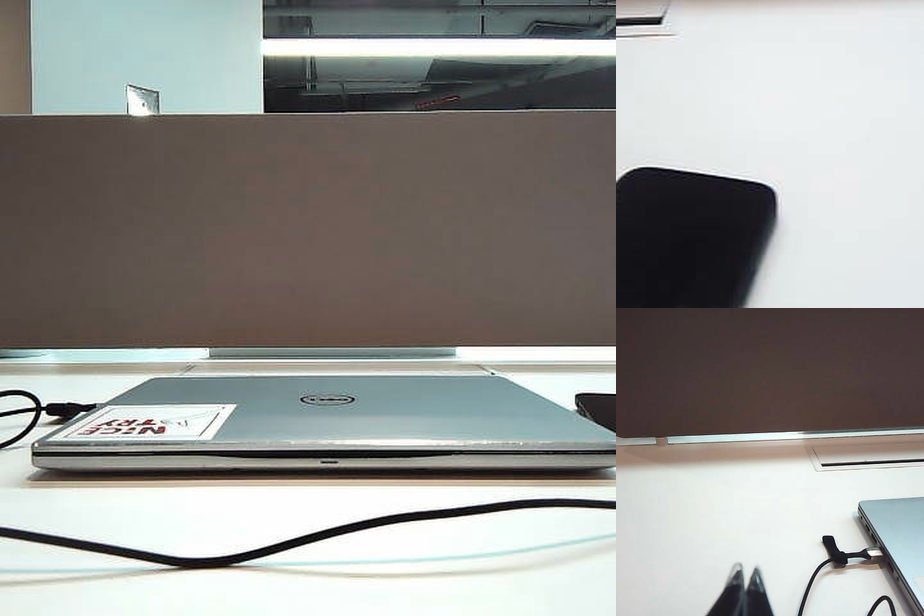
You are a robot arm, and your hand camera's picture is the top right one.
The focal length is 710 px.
The camera is separated from the phone at 651,286 by 11.6 inches.
Pixel 748,72 is at a depth of 17.6 inches.
The camera is separated from pixel 873,217 by 13.2 inches.
